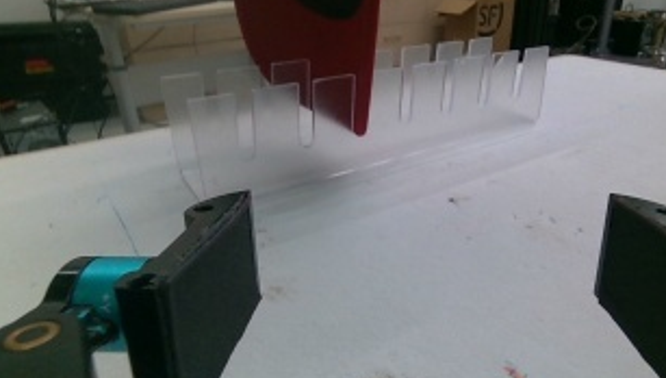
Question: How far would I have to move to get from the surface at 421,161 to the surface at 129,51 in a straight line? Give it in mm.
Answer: roughly 2298 millimeters

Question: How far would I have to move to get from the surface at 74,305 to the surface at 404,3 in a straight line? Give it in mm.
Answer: roughly 3184 millimeters

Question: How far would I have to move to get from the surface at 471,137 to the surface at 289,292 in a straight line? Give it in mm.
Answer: roughly 223 millimeters

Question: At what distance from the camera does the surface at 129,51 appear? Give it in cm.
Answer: Approximately 230.8 centimeters.

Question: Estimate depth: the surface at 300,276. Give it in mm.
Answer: 224 millimeters from the camera.

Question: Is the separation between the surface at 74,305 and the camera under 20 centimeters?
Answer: Yes

